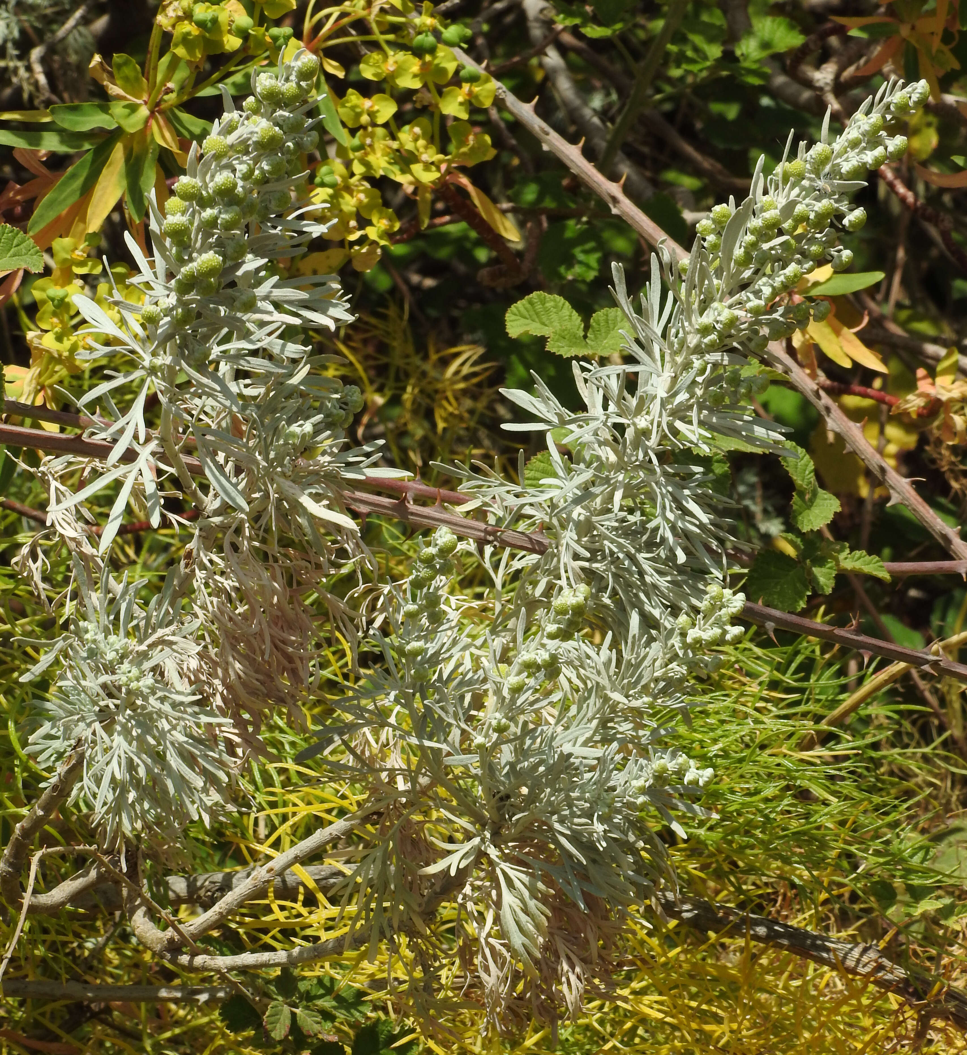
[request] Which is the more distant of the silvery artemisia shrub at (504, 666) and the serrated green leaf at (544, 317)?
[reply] serrated green leaf
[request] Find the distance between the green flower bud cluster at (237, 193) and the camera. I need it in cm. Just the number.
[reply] 60.7
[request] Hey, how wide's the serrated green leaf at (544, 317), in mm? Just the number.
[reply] 23
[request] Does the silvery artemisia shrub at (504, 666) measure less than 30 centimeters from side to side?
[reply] no
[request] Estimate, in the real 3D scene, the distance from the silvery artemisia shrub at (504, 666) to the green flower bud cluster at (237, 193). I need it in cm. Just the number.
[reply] 22.8
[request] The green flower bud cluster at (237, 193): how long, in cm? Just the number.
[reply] 12.0
